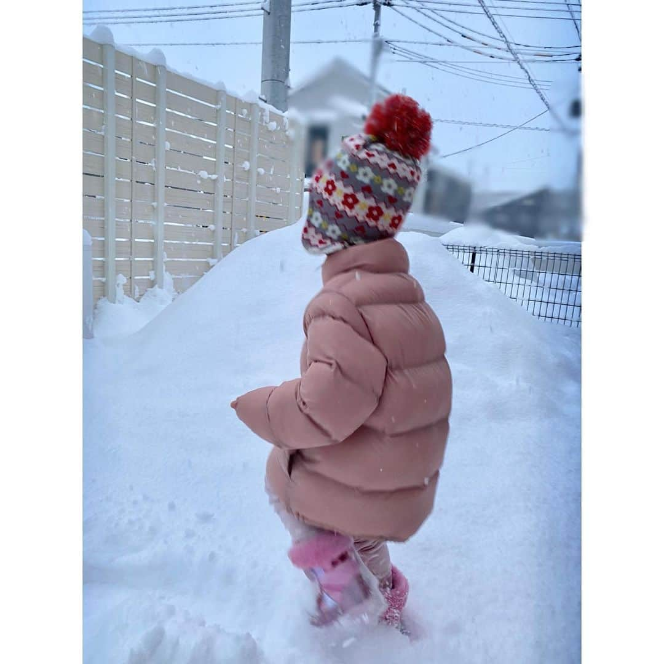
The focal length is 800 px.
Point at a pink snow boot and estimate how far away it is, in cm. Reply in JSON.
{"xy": [337, 578], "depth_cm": 158.5}
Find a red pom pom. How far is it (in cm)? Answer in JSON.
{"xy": [401, 125], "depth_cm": 141.2}
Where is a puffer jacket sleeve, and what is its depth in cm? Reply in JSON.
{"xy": [321, 390], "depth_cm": 136.8}
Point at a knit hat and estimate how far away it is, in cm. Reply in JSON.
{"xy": [368, 179], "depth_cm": 140.9}
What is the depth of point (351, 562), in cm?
158.7
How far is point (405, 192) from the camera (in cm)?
143.5
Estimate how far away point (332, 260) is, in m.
1.481
